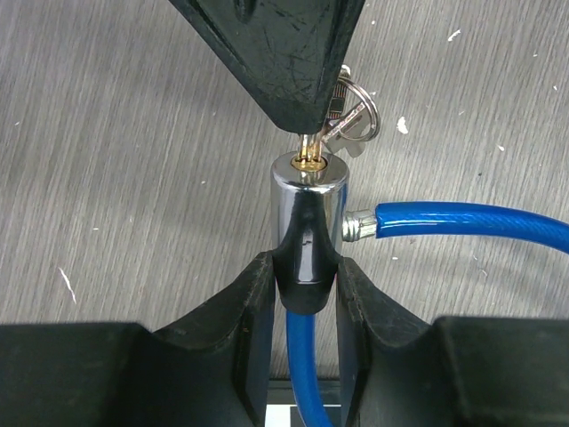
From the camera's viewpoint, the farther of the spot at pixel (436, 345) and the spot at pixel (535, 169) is the spot at pixel (535, 169).
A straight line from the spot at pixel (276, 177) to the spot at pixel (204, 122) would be 150 mm long.
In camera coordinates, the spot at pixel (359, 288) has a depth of 104 mm.
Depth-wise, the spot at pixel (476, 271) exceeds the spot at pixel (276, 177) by 113 mm.
